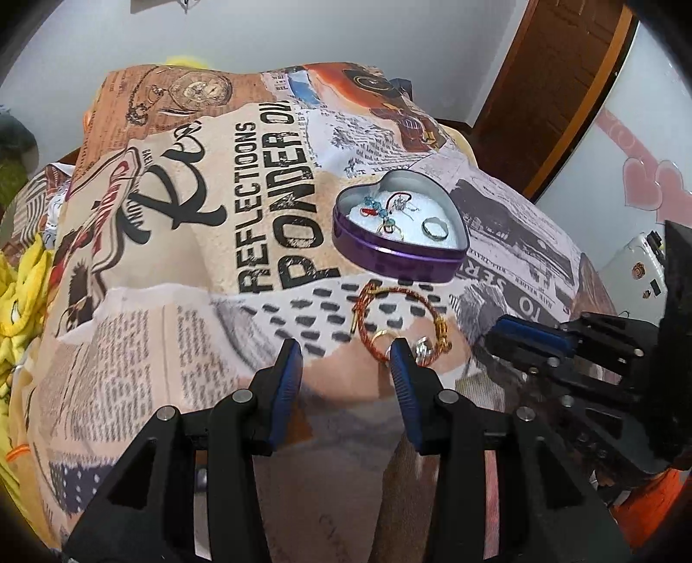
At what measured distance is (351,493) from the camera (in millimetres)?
88

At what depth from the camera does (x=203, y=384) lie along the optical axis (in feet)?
0.34

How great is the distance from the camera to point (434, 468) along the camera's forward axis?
0.369 feet

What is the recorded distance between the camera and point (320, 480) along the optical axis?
0.09m

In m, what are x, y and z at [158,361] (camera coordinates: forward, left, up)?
(0.101, 0.092, -0.040)

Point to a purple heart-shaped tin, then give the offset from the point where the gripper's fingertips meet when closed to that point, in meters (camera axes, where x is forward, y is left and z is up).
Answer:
(392, 256), offset (0.045, -0.030, 0.050)

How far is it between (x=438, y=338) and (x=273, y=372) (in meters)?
0.11

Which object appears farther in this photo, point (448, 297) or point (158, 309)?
point (448, 297)

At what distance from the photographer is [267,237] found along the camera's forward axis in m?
0.18

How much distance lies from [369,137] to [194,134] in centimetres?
20.6

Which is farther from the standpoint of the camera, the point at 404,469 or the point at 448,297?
the point at 448,297

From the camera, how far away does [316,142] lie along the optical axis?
259mm

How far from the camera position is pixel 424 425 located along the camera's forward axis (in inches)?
2.72

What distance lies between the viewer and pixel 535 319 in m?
0.18

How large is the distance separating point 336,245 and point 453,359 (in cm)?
11.7

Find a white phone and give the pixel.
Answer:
[636, 269]

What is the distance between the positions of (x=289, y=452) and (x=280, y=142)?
27.0 centimetres

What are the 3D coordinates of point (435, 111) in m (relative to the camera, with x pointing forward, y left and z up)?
(1.633, -0.666, 1.259)

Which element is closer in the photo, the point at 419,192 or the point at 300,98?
the point at 419,192

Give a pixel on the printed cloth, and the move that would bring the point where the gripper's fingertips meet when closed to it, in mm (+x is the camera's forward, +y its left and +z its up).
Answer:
[216, 260], offset (36, 88, 48)
